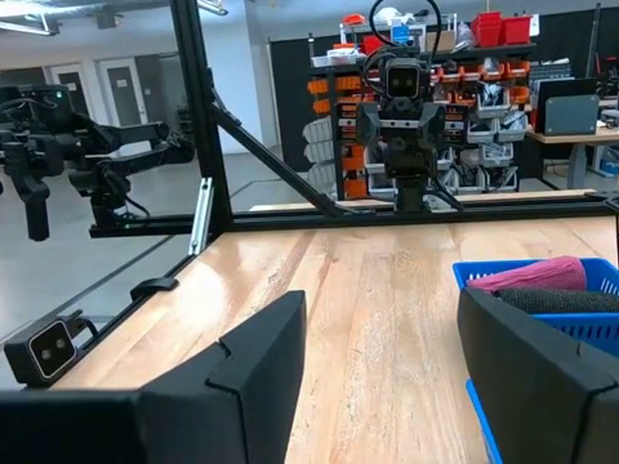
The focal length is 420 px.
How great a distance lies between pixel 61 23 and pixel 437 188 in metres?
4.837

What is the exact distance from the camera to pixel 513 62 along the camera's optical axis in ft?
6.619

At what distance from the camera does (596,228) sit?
0.626 meters

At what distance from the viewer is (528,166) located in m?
3.101

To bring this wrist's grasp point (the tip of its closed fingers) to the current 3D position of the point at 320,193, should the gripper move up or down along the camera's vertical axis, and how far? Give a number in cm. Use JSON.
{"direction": "up", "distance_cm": 8.9}

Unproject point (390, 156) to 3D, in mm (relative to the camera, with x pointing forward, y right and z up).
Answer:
(704, 139, 129)

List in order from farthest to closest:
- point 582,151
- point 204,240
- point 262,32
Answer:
point 262,32, point 582,151, point 204,240

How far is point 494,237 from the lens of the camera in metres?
0.639

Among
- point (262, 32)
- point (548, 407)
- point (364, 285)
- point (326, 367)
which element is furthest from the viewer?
point (262, 32)

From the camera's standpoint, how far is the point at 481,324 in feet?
0.288

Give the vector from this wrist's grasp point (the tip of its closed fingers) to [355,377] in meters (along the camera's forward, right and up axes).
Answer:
(0.264, 0.022, -0.112)

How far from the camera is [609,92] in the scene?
2.901 m

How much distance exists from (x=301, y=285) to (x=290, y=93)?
3.858 meters

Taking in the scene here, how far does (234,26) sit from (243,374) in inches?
193.55

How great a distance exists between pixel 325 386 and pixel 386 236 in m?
0.375

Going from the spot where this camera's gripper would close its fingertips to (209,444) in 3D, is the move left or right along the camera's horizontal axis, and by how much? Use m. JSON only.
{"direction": "left", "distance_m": 0.032}

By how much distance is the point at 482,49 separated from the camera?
1.972 m

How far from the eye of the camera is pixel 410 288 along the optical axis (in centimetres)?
51.7

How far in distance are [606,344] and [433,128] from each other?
13.06 inches

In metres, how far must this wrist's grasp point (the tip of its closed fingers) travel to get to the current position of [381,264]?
0.495

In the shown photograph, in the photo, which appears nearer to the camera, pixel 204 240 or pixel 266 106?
pixel 204 240

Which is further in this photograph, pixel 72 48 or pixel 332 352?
pixel 72 48

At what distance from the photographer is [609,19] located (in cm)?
343.0

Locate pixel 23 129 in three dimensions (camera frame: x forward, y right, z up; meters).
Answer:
(0.745, -0.483, 0.174)

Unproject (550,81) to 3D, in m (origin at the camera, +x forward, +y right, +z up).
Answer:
(1.957, 1.190, 0.744)

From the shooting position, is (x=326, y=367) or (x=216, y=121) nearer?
(x=326, y=367)

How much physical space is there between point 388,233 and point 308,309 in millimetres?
267
